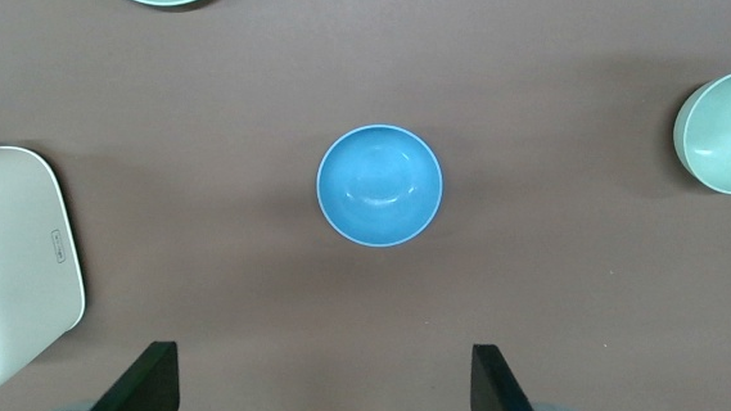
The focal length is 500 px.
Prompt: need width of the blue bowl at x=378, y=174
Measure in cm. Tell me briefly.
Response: 13.7 centimeters, roughly.

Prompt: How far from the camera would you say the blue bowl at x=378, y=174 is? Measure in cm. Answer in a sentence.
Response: It's about 56.8 centimeters away.

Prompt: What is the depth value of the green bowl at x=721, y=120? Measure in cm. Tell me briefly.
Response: 56.2 centimeters or so.

